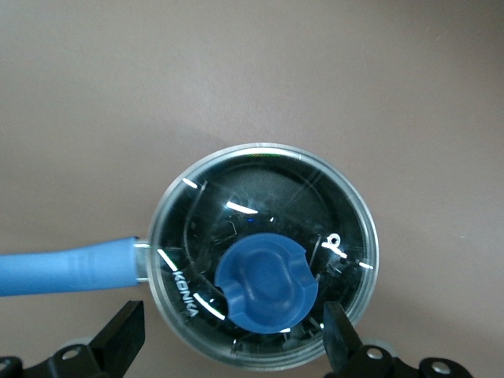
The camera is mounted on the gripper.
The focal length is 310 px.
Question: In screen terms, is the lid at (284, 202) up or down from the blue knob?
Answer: up

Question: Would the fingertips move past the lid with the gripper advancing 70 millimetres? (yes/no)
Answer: no

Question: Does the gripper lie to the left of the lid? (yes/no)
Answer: yes

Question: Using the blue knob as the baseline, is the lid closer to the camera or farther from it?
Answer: farther

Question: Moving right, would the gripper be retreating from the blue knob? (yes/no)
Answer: no

